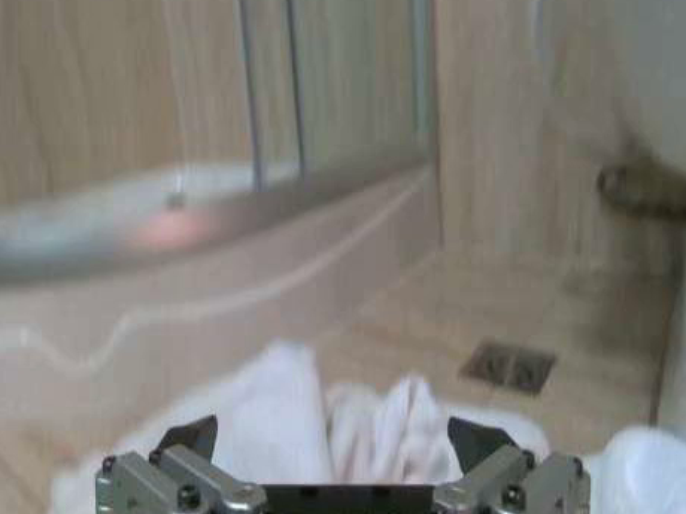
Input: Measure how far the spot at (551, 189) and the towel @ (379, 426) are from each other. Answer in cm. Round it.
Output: 64 centimetres
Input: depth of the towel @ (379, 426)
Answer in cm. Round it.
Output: 42 centimetres
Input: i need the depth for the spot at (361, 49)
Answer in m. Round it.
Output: 1.08 metres
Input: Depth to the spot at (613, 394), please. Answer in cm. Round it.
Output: 59 centimetres
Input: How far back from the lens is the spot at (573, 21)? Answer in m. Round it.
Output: 0.85 metres
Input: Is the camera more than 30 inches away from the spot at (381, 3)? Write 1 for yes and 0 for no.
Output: 1
